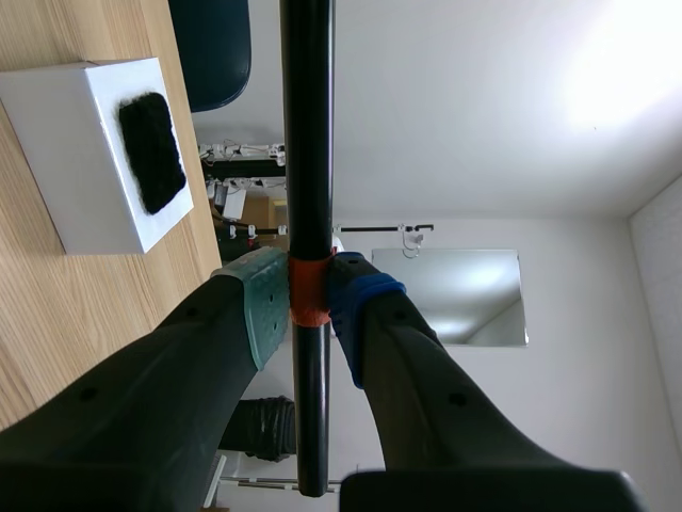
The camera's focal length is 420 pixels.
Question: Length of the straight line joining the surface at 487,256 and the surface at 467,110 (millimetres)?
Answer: 1208

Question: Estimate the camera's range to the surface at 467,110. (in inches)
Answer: 69.9

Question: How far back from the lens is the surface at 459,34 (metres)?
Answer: 1.418

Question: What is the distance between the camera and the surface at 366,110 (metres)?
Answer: 1.803

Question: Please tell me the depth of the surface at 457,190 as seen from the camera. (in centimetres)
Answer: 242.1

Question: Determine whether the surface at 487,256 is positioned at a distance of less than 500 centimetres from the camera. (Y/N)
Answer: Y

